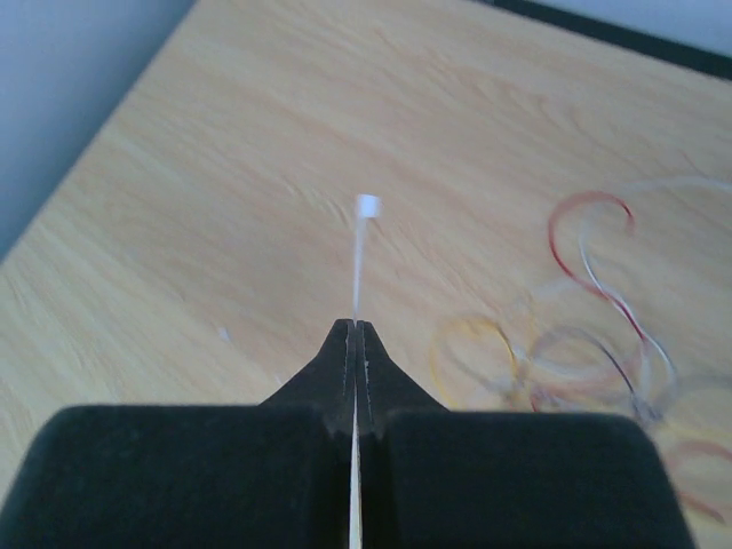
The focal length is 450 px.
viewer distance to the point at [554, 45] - 39 centimeters.
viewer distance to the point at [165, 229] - 45 centimeters.
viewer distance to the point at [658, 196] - 33 centimeters.
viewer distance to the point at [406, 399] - 8 centimeters.
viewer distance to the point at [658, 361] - 31 centimeters.
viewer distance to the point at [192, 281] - 43 centimeters.
